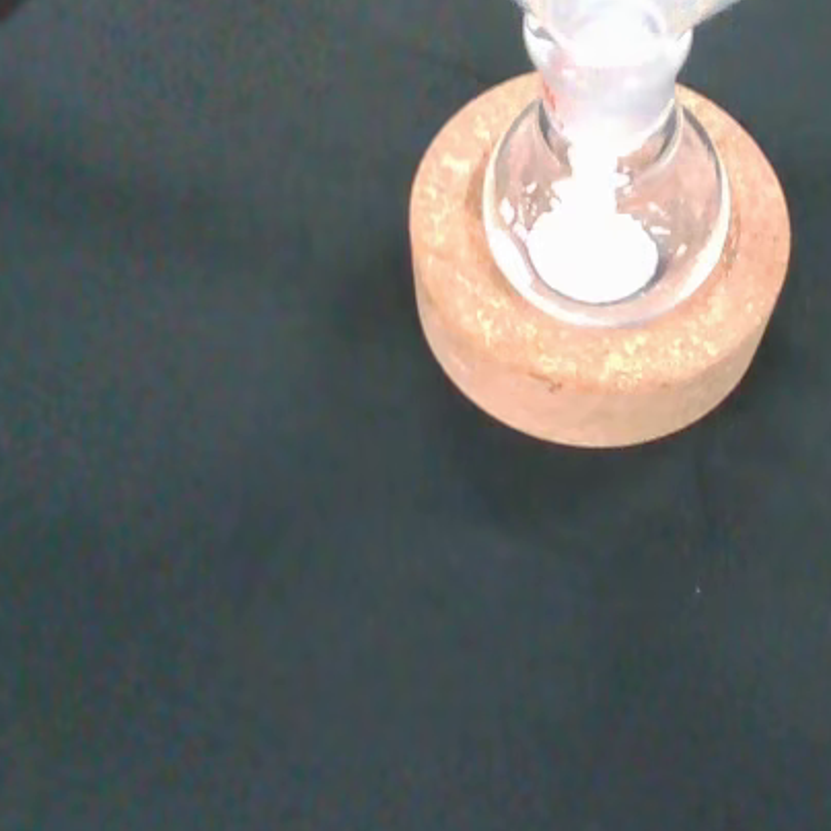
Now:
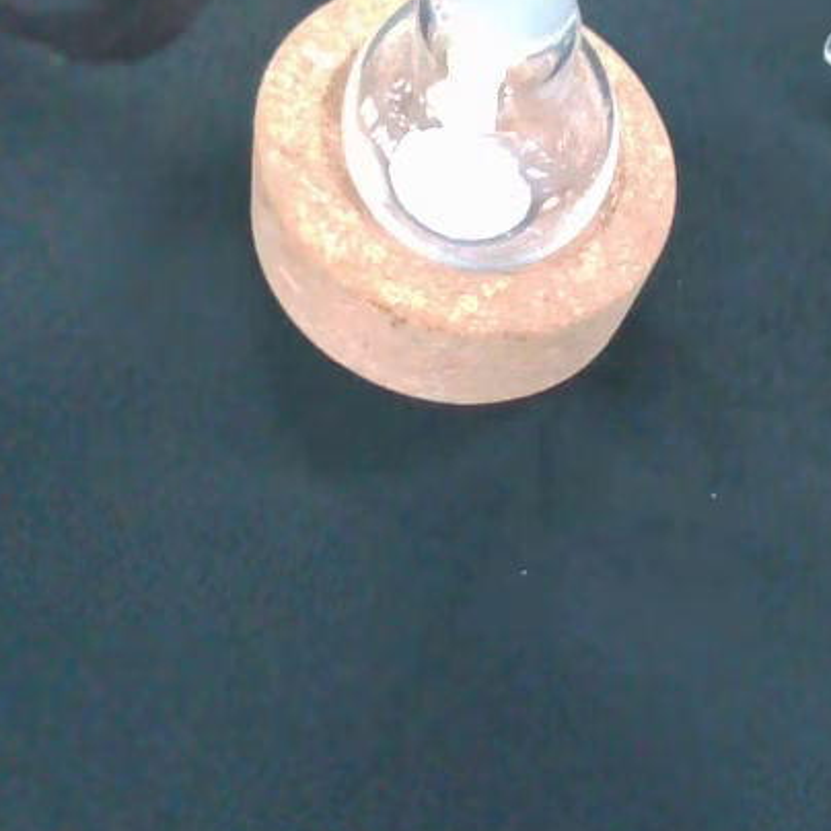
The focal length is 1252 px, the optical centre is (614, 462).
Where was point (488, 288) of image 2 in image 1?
[629, 345]
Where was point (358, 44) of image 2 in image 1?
[489, 147]
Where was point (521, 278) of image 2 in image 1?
[658, 330]
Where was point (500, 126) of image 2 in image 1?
[620, 207]
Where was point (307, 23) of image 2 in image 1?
[442, 136]
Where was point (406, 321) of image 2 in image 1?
[562, 386]
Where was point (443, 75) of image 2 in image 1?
[566, 172]
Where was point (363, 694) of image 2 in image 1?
[571, 716]
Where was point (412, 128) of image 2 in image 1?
[544, 214]
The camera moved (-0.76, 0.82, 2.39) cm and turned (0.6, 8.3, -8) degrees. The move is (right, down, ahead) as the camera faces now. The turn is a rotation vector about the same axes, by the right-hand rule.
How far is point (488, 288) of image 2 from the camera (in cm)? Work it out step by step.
In image 1: (629, 345)
Lens distortion: small
Without the rotation = (629, 345) rotated by (-0.6, -8.3, 8) degrees = (463, 348)
Parallax in y = 348 - 288 = 60 px
Pixels from centre = 348 - 462 = -114 px
Depth = (focal length * move down - pixels from centre * move ahead) / parallax = (1252 * 0.82 - (-114) * 2.39) / 60 = (1026.64 - (-272.46)) / 60 = 1299.1 / 60 = 21.7 cm
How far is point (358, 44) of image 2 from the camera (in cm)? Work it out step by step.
In image 1: (489, 147)
Lens distortion: small
Without the rotation = (489, 147) rotated by (-0.6, -8.3, 8) degrees = (349, 126)
Parallax in y = 126 - 44 = 82 px
Pixels from centre = 126 - 462 = -336 px
Depth = (focal length * move down - pixels from centre * move ahead) / parallax = (1252 * 0.82 - (-336) * 2.39) / 82 = (1026.64 - (-803.04)) / 82 = 1829.68 / 82 = 22.3 cm
